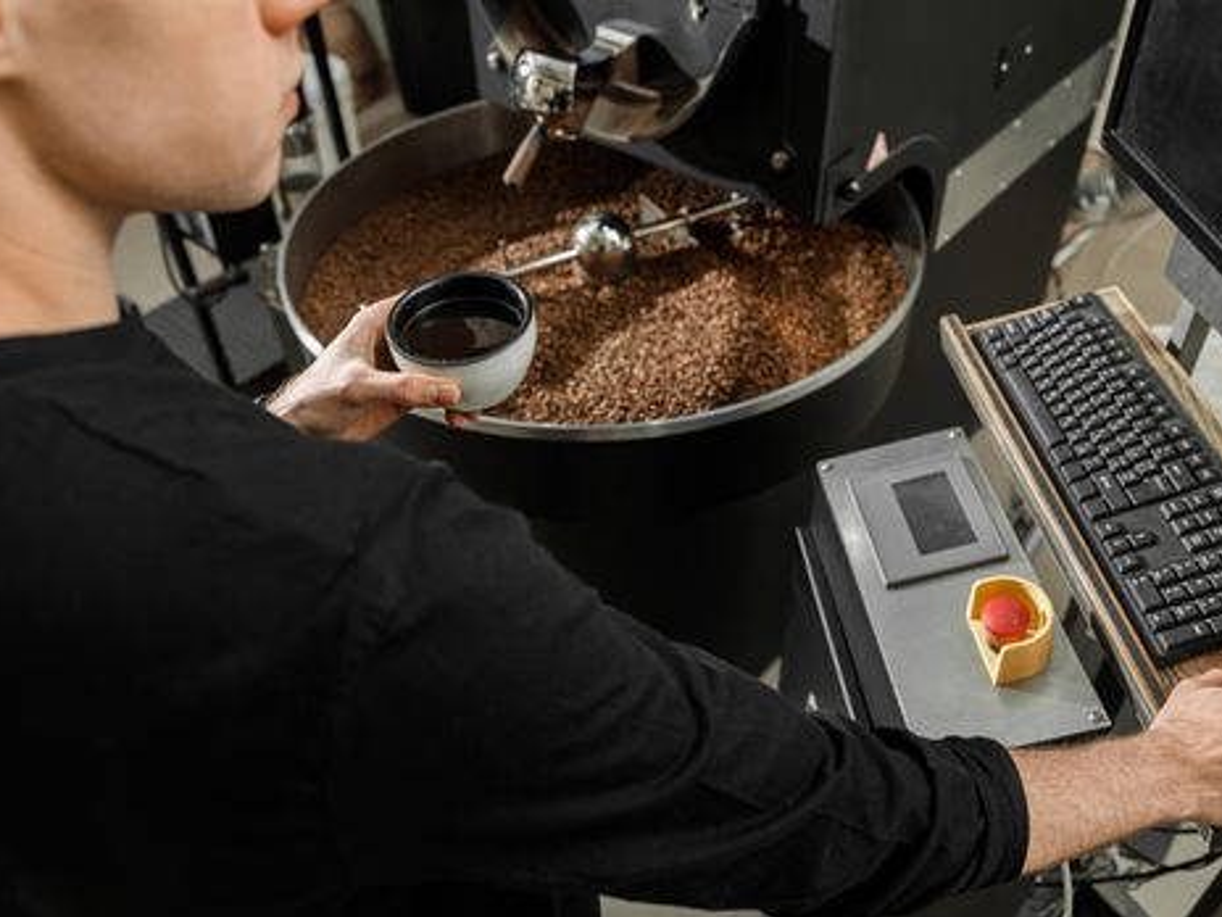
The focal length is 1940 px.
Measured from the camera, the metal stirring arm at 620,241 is 2.36 m away.
